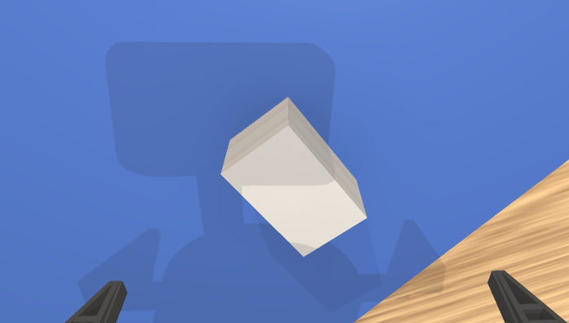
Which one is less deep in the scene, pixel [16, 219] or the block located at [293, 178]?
The block located at [293, 178].
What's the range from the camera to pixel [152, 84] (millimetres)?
Around 150 mm.
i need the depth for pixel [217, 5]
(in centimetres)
Around 13.7 cm.
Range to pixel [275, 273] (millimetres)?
Around 191 mm.
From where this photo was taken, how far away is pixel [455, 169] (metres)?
Around 0.165 m.
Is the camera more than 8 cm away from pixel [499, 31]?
Yes.
